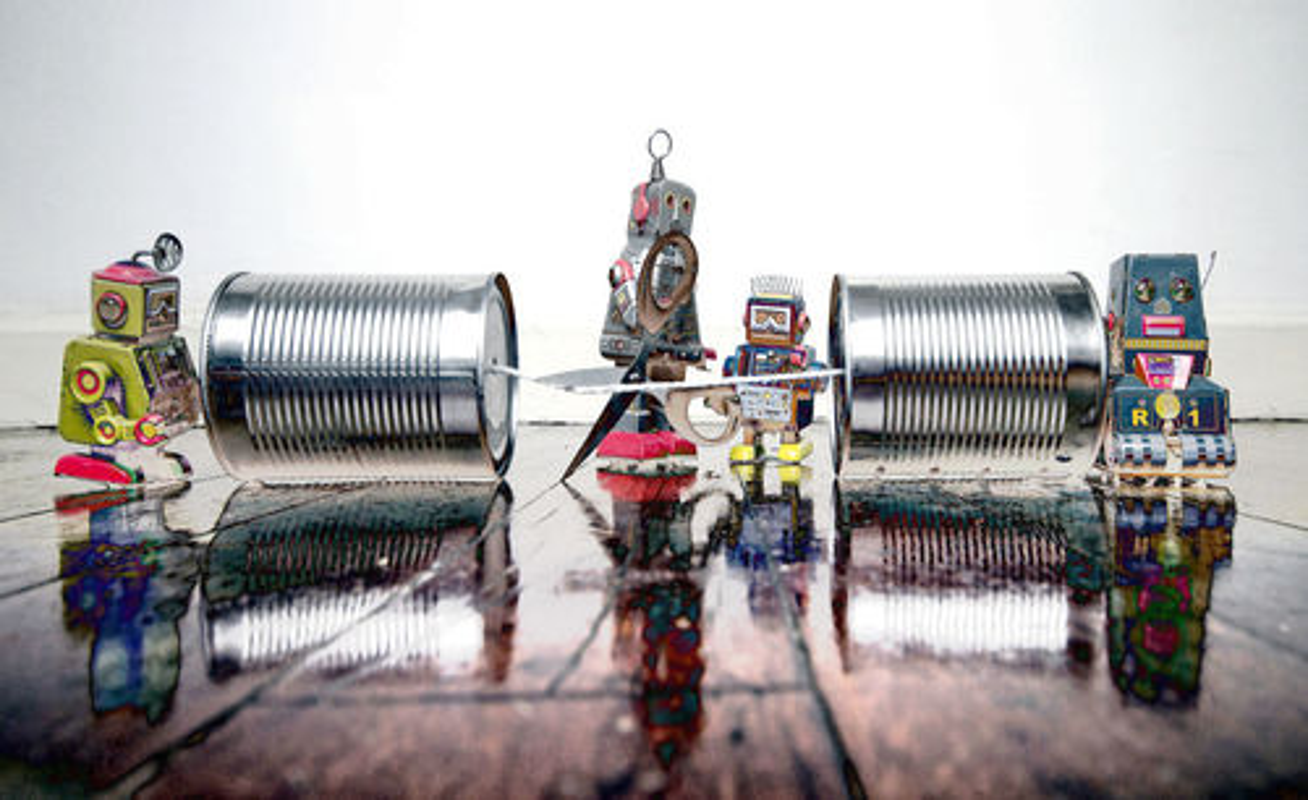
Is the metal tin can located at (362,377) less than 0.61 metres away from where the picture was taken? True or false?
true
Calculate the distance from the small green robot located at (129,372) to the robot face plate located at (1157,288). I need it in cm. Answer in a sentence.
The distance from the small green robot located at (129,372) to the robot face plate located at (1157,288) is 36.5 centimetres.
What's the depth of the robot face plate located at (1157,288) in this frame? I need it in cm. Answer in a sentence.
The robot face plate located at (1157,288) has a depth from the camera of 31.5 centimetres.
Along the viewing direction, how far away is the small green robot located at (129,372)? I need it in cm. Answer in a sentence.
Measured from the camera, the small green robot located at (129,372) is 31.5 centimetres away.
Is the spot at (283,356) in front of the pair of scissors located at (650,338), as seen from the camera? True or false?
true
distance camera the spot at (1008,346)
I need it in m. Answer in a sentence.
The spot at (1008,346) sits 0.290 metres from the camera.
